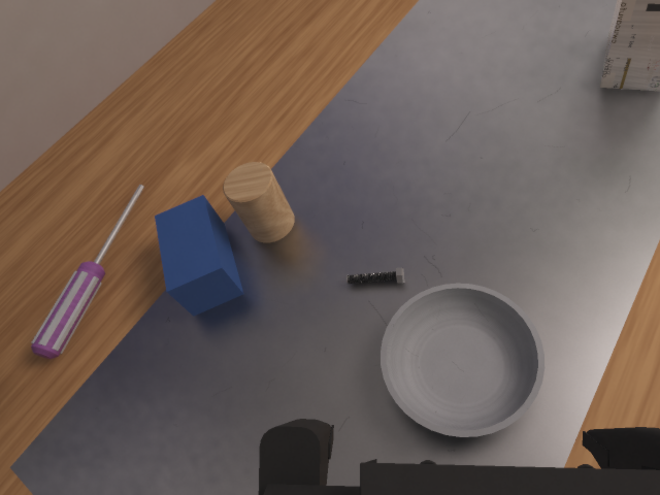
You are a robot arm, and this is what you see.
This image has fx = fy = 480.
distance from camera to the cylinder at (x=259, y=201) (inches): 12.0
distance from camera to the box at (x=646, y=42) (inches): 12.0
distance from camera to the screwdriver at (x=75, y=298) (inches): 13.2
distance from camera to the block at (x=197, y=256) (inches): 12.0
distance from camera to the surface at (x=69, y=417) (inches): 12.0
